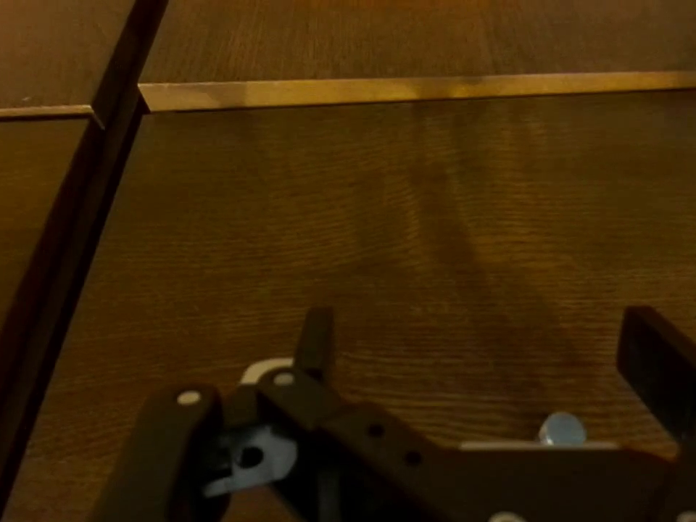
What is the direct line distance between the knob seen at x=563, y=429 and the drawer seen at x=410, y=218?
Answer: 10.1 cm
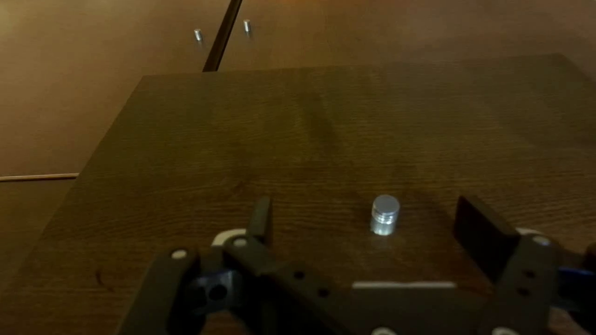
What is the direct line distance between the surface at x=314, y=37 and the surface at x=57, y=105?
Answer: 41.3 cm
